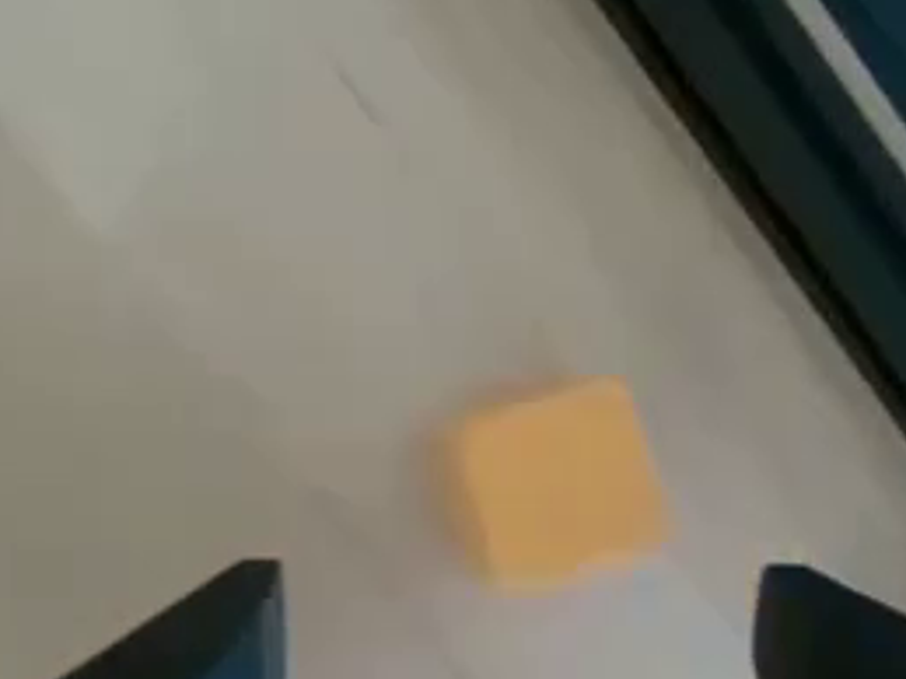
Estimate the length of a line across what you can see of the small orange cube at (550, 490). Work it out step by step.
Actual span ≈ 3.3 cm
Opposite edges: (520, 390), (577, 578)
Span in pixels = √((577 - 520)² + (578 - 390)²) = 196 px
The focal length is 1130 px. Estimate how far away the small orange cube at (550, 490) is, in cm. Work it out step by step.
Depth = focal length × actual span / span in pixels = 1130 × 3.3 / 196 = 19.0 cm
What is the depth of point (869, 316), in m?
0.218
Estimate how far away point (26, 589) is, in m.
0.205
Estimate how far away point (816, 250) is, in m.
0.217
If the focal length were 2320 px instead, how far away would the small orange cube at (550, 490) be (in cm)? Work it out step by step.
Depth = focal length × actual span / span in pixels = 2320 × 3.3 / 196 = 39.1 cm
